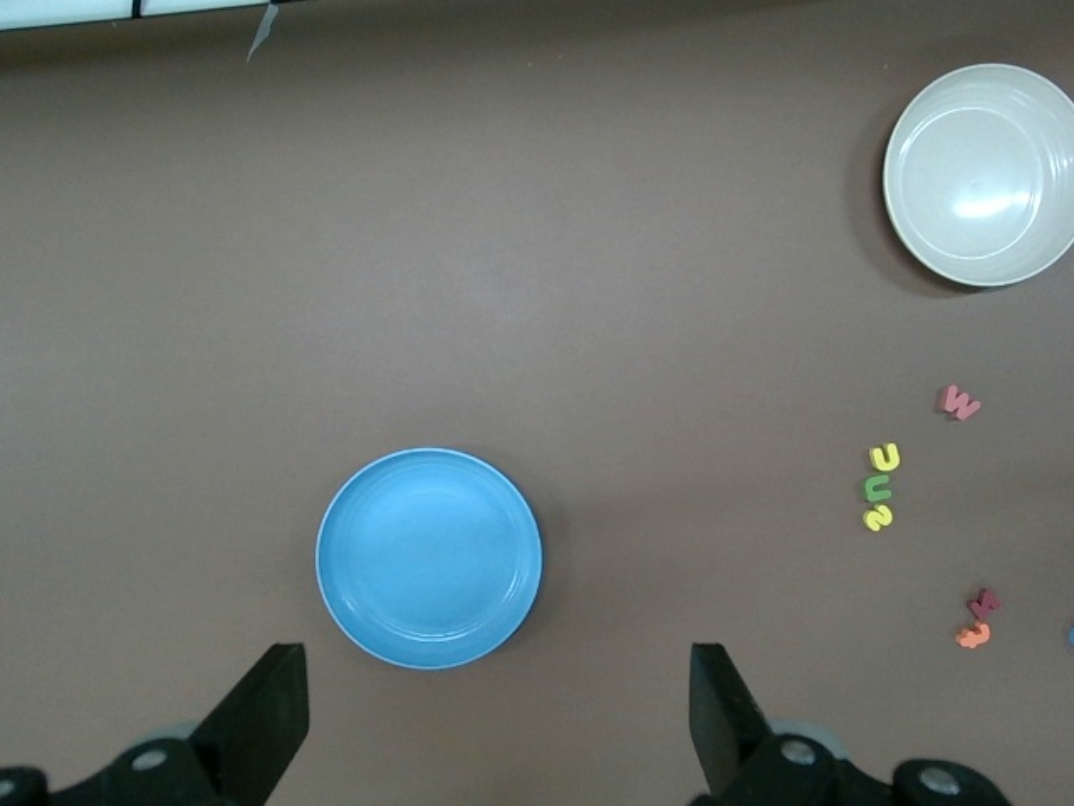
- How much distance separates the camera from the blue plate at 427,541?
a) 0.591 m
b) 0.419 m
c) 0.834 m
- a)
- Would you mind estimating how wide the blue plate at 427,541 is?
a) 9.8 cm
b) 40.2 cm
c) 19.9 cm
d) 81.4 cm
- c)
